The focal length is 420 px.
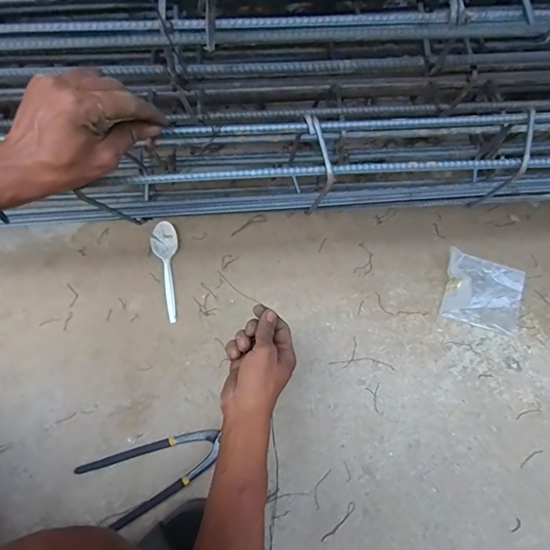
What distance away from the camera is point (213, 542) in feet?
1.218

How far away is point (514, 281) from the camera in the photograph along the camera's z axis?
63.0 cm

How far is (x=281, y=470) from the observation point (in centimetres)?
53.5

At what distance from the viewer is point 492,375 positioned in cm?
58.4

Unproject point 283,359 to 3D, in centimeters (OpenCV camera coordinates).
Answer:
(1.0, 9.6, 47.1)

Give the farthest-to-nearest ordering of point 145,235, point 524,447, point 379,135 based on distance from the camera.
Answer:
point 145,235
point 524,447
point 379,135

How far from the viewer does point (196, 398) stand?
1.860 feet

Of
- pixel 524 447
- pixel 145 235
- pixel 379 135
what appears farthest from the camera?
pixel 145 235

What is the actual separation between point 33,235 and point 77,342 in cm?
19.5

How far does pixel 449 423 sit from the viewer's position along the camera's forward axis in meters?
0.561

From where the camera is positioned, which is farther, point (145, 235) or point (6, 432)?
point (145, 235)

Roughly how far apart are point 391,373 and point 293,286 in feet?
0.611

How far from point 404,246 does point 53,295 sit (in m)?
0.536

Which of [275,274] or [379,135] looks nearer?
[379,135]

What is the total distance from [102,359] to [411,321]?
0.445 meters

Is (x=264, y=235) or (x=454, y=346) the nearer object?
(x=454, y=346)

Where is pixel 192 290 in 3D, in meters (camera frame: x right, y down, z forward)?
(-0.123, 0.023, 0.624)

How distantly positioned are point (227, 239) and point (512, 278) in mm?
438

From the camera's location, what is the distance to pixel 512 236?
2.185ft

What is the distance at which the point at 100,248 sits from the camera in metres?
0.651

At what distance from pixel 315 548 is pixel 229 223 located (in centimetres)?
46.1

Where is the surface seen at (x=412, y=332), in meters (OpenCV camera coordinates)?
(0.200, 0.084, 0.605)

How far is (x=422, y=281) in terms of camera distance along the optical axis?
2.081ft
